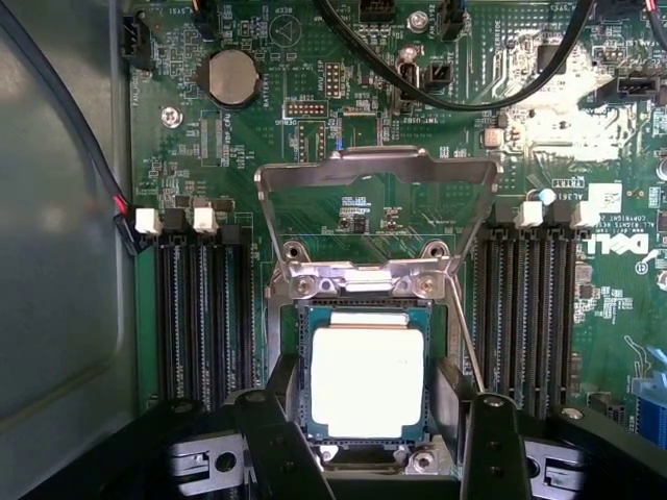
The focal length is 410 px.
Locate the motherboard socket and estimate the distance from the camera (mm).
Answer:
(303, 344), 160 mm

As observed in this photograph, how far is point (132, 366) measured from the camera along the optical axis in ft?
0.54

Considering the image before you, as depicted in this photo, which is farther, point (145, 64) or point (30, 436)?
point (145, 64)

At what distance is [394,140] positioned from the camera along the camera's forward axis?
16.1cm

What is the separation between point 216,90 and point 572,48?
13.0 centimetres

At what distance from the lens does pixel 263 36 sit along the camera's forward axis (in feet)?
0.52

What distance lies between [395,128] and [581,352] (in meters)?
0.12

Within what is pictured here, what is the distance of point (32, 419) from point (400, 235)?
132 millimetres

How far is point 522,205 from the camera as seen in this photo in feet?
0.48

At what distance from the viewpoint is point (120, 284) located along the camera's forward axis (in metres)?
0.16

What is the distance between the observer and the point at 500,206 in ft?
0.47

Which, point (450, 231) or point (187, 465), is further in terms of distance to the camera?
point (450, 231)

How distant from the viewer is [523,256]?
16.0 centimetres

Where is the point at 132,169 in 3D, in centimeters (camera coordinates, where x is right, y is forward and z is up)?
(-7.9, 16.2, 3.4)

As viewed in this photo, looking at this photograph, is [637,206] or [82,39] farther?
[637,206]

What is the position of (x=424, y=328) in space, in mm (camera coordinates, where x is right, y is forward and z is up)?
(36, 159, -29)

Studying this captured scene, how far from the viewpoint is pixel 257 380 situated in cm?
16.5

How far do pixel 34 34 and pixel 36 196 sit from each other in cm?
4.5

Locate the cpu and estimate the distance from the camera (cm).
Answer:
[367, 375], 15.8 cm
